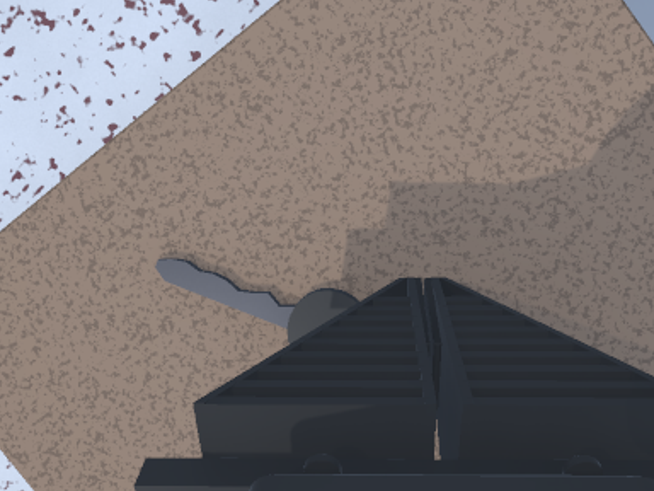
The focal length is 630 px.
Operator: Which is closest to the camera between the key at 258,302 and the surface at 247,23? Reply in plain English.
Robot: The key at 258,302, it seems.
Operator: the camera and the surface at 114,304 less than 10 inches apart? (yes/no)
Robot: Yes
Operator: How far back from the lens is the box at 356,183? Use inches. No need to be exact. Reply in plain English.
Robot: Maybe 5 inches.
Operator: What's the depth of the surface at 217,179 in this frame? Use inches. No need to be exact. Reply in plain English.
Robot: It's 6 inches away.
Operator: Based on this photo, what's the distance between the box at 356,183 and the surface at 639,319? Use inches. No need to be exact. Reply in plain English.
Robot: The distance is about 3 inches.
